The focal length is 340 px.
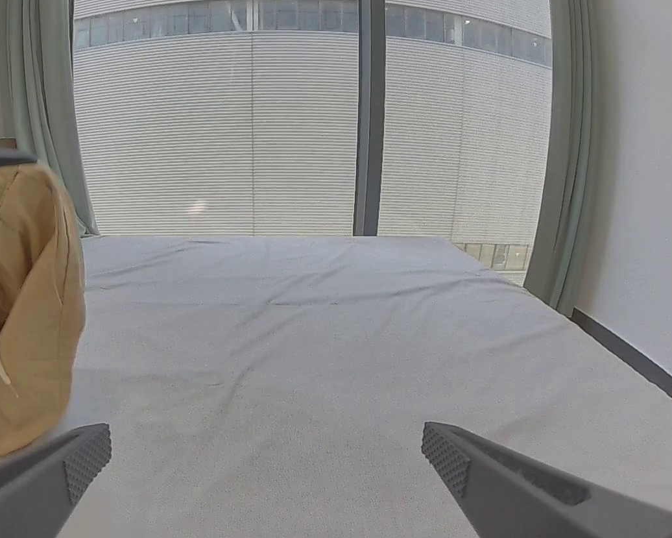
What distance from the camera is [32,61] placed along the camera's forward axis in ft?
2.904

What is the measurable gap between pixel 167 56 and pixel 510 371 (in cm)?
165.9

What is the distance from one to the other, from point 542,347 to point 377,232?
3.162 ft

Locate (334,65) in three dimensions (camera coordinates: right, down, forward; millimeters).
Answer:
(23, -921, 1389)

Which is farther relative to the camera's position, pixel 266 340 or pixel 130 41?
pixel 130 41

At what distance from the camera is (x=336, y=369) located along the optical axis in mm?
578

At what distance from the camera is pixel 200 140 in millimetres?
1359

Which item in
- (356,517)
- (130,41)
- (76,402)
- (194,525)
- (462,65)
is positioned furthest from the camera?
(462,65)

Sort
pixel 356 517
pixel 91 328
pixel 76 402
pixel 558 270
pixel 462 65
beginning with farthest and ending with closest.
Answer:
pixel 558 270 > pixel 462 65 > pixel 91 328 > pixel 76 402 > pixel 356 517

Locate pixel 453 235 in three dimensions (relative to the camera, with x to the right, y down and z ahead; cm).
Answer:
(57.6, -16.0, 163.6)

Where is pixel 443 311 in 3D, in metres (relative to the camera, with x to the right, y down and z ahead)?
(0.266, 0.104, 0.827)

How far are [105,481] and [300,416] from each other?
0.901 feet

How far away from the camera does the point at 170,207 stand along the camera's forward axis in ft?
4.661

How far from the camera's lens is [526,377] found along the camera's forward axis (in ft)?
1.912

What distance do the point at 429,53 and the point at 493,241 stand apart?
37.36 inches

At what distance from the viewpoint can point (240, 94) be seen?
4.385ft

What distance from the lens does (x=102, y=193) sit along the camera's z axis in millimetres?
1302

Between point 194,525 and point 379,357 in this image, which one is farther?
point 379,357

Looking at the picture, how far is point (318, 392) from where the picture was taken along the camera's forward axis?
51.7 cm

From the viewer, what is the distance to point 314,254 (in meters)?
1.203

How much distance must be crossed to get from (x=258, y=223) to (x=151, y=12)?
1.126m

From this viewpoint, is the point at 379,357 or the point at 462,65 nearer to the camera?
the point at 379,357

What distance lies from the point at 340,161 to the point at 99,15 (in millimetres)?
1351
